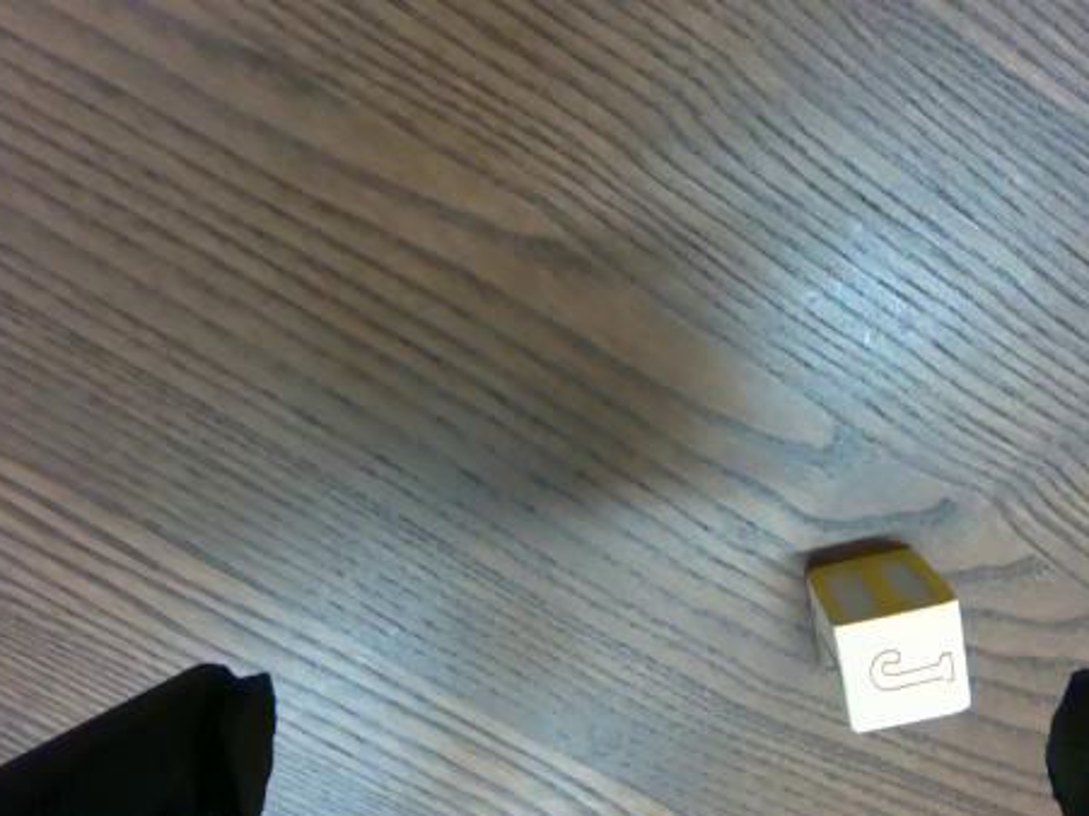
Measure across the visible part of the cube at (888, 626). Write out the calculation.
Real span ≈ 4.1 cm
Edge pixels: (873, 556), (909, 721)
Span in pixels = √((909 - 873)² + (721 - 556)²) = 169 px
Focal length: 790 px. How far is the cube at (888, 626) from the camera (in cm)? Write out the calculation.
Distance from the camera = focal length · real span / span in pixels = 790 · 4.1 / 169 = 19.2 cm
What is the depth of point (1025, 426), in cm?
19.9
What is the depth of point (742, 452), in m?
0.20
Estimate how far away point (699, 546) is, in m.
0.21
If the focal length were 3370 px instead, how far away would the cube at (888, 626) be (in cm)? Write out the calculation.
Distance from the camera = focal length · real span / span in pixels = 3370 · 4.1 / 169 = 81.8 cm
